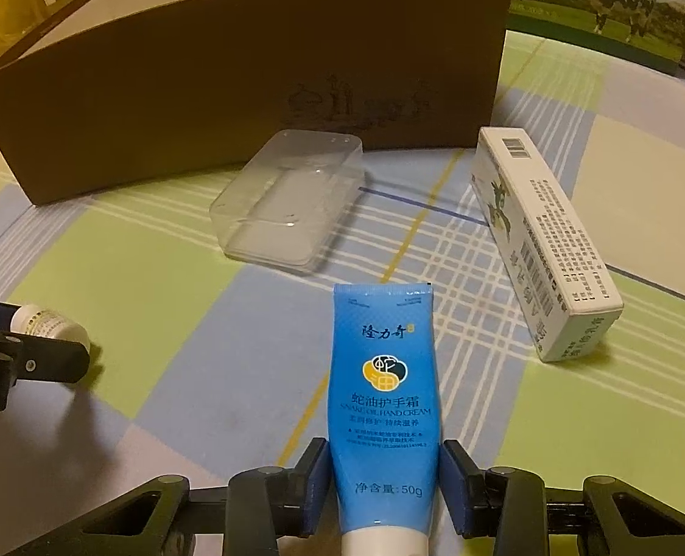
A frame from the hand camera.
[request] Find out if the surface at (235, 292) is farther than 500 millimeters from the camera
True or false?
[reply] False.
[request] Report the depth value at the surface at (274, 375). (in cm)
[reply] 19.1
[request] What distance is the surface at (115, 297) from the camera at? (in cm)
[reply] 23.0
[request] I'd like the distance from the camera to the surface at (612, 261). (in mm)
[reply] 218
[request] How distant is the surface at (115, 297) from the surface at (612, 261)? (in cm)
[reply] 27.3
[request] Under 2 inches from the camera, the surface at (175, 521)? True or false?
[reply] False.
